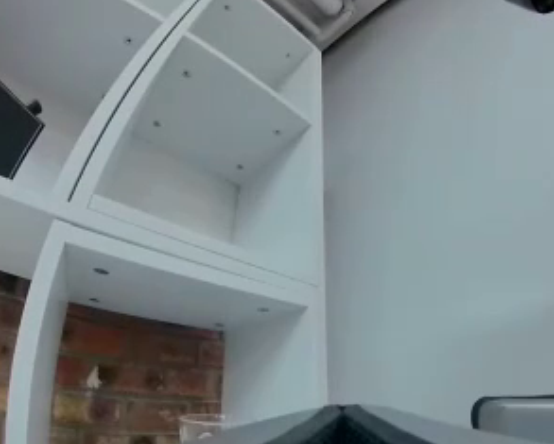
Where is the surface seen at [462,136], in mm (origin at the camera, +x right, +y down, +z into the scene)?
(475, -243, 652)

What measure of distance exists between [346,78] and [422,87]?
0.466 meters

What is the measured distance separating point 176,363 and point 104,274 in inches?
12.19

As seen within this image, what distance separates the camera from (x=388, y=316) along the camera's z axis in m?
0.616

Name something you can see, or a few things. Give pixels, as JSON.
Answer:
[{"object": "clear glass cup", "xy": [203, 429]}]

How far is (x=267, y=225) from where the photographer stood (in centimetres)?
51.5

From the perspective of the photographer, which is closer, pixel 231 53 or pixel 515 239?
pixel 515 239

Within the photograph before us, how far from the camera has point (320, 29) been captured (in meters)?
1.213

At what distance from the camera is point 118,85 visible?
292 mm

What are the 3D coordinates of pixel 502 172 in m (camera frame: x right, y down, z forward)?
(0.502, -0.131, 0.530)

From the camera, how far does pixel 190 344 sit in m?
0.524

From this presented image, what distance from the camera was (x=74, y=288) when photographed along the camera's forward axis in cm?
31.2

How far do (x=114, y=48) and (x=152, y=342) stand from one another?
49.1 centimetres

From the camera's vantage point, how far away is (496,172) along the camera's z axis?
54.1 centimetres

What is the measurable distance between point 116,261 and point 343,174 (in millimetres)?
835

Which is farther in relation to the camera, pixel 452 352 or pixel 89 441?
pixel 452 352

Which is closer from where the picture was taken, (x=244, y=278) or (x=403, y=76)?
(x=244, y=278)

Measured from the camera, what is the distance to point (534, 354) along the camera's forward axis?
34.1cm
